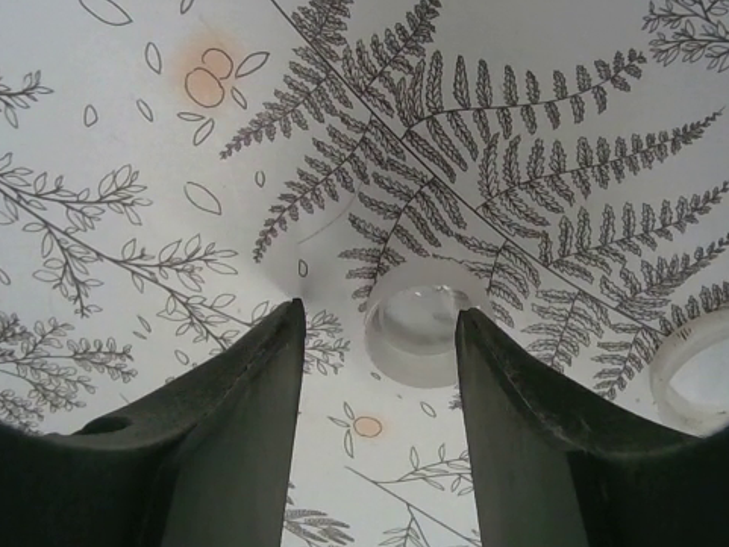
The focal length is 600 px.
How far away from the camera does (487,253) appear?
0.484ft

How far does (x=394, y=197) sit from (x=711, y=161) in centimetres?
7.3

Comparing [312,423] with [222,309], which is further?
[312,423]

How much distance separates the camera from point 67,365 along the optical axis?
174 mm

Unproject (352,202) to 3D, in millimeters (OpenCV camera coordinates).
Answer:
(-3, -17, 142)

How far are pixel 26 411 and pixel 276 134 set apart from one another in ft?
0.40

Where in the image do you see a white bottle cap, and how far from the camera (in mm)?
(417, 325), 161 mm

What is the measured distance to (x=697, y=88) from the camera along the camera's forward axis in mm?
124

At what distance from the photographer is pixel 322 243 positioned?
14.9 cm

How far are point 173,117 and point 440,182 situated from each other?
0.205 feet

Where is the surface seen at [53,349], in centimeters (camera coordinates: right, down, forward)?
(-8.7, 2.1, 17.1)

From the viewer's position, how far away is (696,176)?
0.13 meters

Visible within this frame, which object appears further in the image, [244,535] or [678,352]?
[678,352]

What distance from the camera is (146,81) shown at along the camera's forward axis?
0.426 ft

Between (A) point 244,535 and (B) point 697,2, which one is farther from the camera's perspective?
(B) point 697,2

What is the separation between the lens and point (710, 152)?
131 millimetres

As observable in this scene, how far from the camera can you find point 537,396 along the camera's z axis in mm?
88
